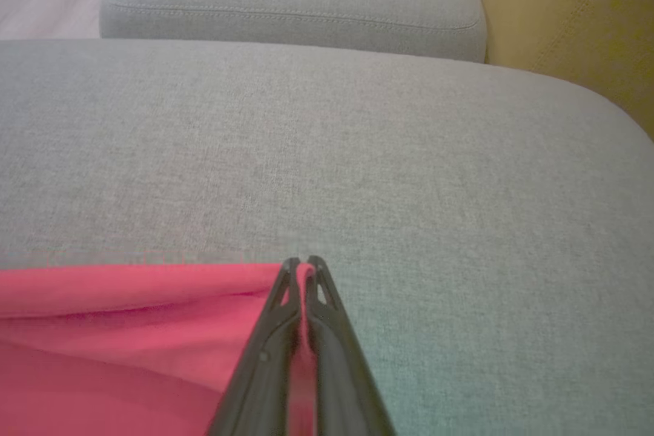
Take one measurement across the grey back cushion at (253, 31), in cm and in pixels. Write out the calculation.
Physical span ~ 53.1 cm
Edges: (100, 31), (485, 31)
Span in pixels = 485 - 100 = 385 px
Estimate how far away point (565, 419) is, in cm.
14.1
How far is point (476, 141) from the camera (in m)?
0.221
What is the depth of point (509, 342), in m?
0.155
